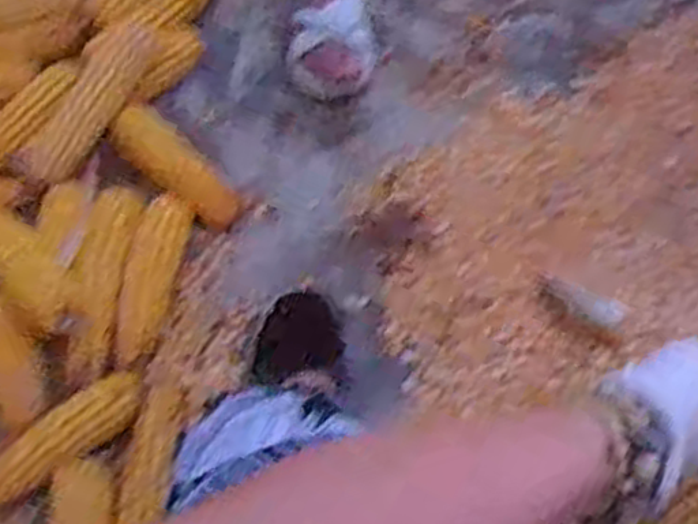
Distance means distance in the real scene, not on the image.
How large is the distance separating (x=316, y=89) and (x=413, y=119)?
117mm

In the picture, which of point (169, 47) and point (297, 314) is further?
point (169, 47)

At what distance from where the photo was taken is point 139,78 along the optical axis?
3.574 ft

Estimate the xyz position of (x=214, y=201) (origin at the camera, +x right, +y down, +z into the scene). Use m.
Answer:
(-0.140, -0.064, 1.015)

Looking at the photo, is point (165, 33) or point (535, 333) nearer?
point (535, 333)

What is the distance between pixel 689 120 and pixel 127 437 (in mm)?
666

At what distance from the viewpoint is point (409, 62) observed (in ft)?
3.624

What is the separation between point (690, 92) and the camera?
3.428 feet

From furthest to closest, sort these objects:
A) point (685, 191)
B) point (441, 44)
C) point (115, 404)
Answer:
point (441, 44), point (685, 191), point (115, 404)

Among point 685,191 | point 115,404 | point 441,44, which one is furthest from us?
point 441,44

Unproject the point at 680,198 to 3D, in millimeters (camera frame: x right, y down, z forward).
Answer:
(341, -65, 969)

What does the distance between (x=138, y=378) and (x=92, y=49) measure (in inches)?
15.91

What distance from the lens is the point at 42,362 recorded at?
0.908 meters

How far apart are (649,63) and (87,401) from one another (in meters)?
0.707

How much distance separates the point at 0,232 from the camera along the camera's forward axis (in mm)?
981

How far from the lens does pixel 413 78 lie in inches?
43.23

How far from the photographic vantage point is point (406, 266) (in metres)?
0.953

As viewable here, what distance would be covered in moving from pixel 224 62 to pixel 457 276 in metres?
0.398

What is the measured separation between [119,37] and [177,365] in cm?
41.1

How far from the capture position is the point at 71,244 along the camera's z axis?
95.8cm

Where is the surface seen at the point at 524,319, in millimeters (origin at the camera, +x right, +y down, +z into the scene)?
(167, 55, 907)

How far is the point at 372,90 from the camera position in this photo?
1094 millimetres

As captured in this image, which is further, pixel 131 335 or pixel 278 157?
pixel 278 157
